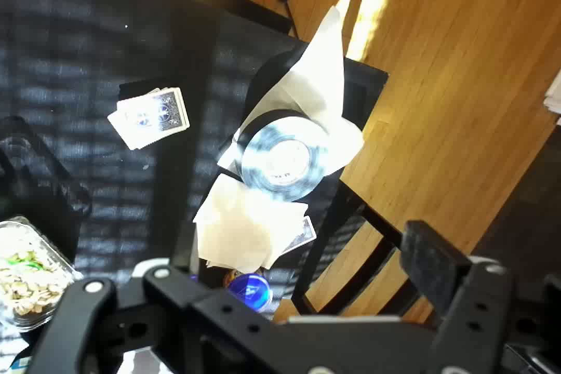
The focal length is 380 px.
**Edge to edge, how wide is the card deck?
A: 7.2 centimetres B: 4.7 centimetres**
A

**Determine the length of the card deck.
A: 11.0 centimetres B: 17.2 centimetres C: 7.1 centimetres**
A

**What's farther from the viewpoint: the oat box or the blue-lidded jar?
A: the oat box B: the blue-lidded jar**
B

